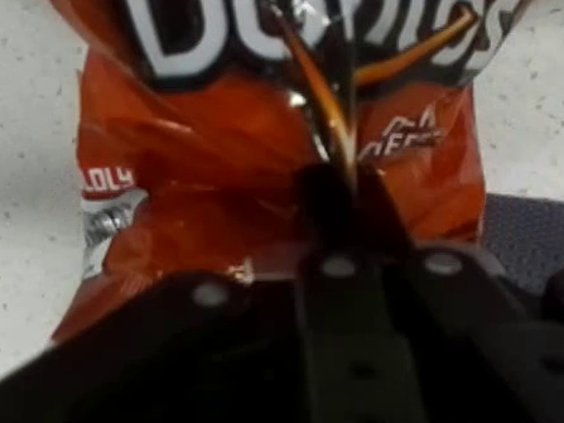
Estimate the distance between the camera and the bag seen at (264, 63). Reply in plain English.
Estimated at 139 mm.

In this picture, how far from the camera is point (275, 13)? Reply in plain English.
The depth is 135 mm.

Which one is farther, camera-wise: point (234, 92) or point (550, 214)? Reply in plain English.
Farther: point (550, 214)

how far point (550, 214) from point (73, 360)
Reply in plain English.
The distance is about 275 mm.

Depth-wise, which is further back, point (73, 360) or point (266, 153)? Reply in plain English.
Probably point (266, 153).

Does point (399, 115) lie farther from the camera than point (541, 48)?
No.

